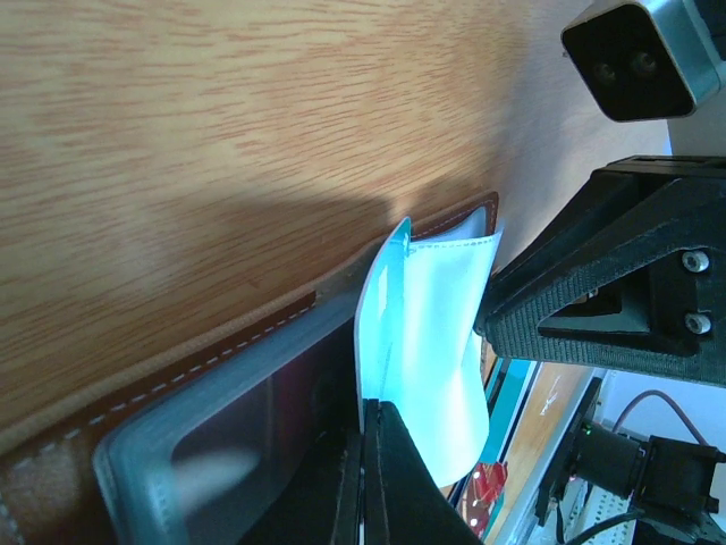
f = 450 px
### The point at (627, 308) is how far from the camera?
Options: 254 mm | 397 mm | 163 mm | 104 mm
163 mm

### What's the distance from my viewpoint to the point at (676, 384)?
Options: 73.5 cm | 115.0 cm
73.5 cm

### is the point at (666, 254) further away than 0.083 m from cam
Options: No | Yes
Yes

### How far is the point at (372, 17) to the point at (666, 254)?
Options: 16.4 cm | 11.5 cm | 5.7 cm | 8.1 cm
11.5 cm

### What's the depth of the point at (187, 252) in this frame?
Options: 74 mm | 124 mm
74 mm

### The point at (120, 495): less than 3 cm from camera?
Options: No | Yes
No

